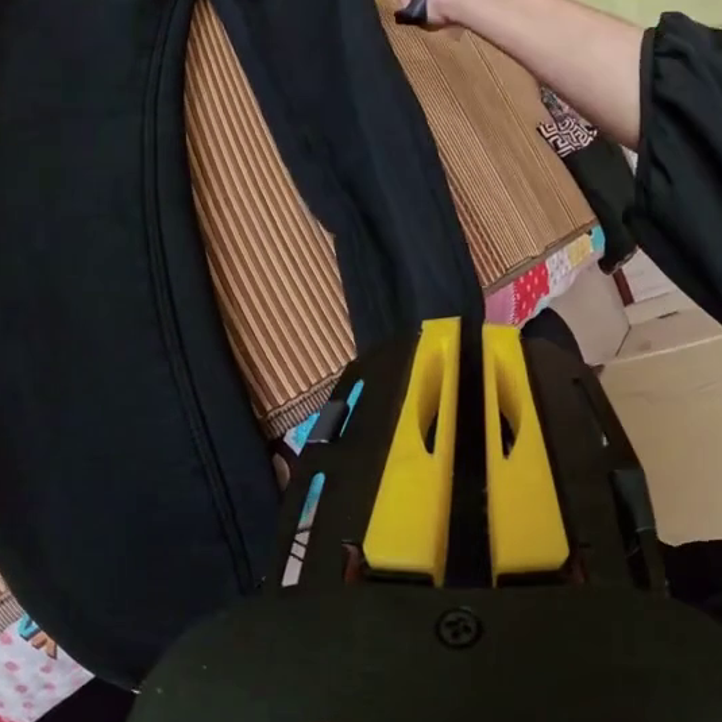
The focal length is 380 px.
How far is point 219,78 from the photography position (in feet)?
0.875

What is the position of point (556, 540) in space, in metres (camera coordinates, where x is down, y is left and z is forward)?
(0.034, -0.034, 0.059)

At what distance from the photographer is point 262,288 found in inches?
10.45

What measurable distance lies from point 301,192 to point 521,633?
0.989 ft

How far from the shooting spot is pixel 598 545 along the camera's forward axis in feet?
0.181

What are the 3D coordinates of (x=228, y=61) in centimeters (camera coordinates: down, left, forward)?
(-25.3, 13.7, 27.2)

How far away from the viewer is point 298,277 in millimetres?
279

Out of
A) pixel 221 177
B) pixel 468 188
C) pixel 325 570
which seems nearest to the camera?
pixel 325 570

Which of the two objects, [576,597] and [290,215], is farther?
[290,215]

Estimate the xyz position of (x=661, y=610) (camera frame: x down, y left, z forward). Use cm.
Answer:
(4.0, -4.1, 3.8)

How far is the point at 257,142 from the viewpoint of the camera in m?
0.278

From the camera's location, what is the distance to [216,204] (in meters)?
0.258

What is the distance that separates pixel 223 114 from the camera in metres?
0.268

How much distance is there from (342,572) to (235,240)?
0.800ft

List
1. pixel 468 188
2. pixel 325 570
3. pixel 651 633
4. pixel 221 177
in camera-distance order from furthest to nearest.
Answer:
pixel 468 188 > pixel 221 177 > pixel 325 570 > pixel 651 633

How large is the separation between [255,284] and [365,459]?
0.209m

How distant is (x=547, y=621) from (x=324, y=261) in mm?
277

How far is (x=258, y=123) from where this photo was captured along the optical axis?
281 millimetres

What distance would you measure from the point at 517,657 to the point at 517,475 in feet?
0.124

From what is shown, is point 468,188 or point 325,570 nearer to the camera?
point 325,570

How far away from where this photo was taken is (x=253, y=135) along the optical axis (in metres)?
0.277

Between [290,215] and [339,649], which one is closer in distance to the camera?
[339,649]

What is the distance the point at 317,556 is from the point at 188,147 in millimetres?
290
